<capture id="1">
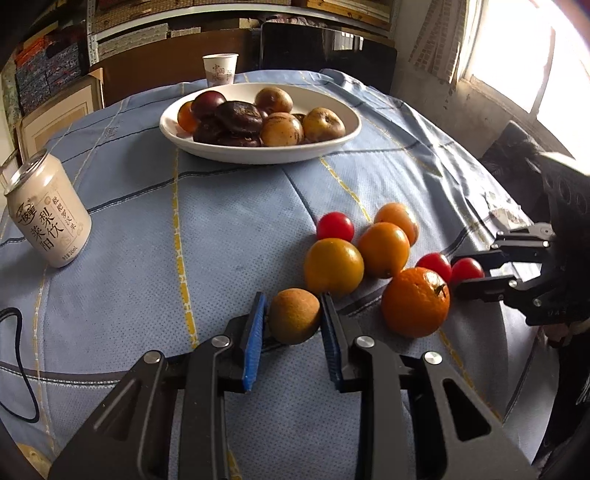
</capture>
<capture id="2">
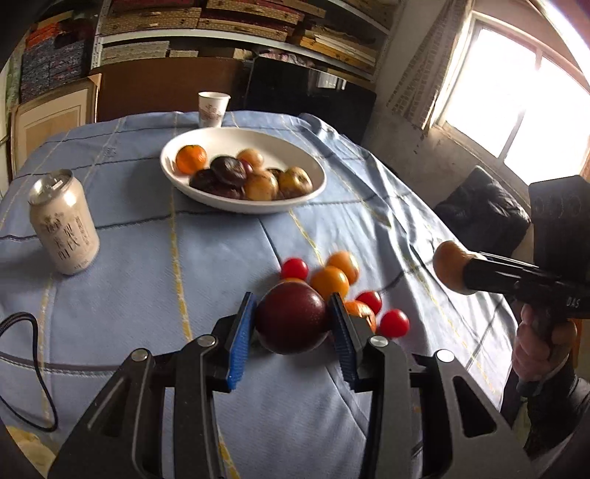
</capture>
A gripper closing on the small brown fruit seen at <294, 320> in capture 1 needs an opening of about 0.026 metres.
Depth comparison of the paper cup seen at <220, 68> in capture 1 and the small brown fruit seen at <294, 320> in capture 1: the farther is the paper cup.
